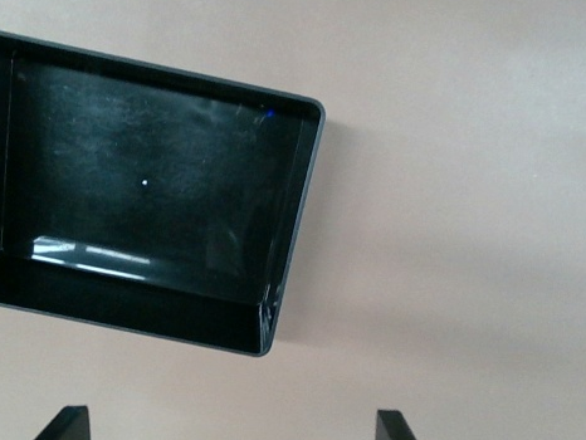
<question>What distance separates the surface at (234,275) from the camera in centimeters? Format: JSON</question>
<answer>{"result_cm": 53.8}</answer>
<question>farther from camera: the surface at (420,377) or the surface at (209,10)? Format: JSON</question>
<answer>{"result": "surface at (420,377)"}</answer>
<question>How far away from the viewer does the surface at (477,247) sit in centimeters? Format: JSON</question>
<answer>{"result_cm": 54.2}</answer>
